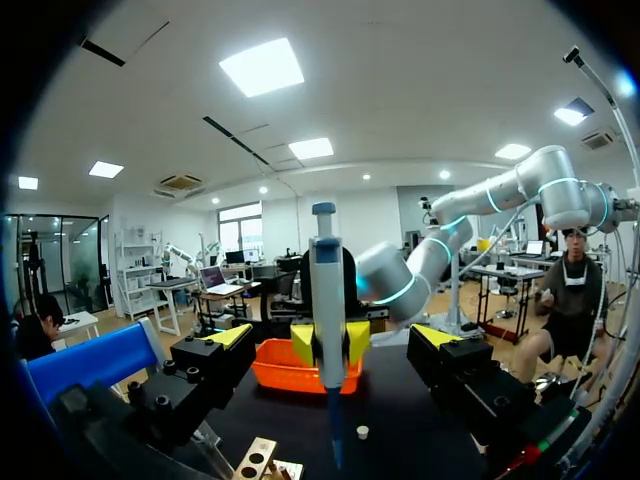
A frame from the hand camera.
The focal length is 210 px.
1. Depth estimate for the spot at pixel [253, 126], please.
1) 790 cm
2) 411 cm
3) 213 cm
3
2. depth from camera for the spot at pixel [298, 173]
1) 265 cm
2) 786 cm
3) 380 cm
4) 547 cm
3
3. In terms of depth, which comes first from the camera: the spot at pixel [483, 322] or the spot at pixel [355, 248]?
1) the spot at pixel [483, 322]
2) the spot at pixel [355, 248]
1
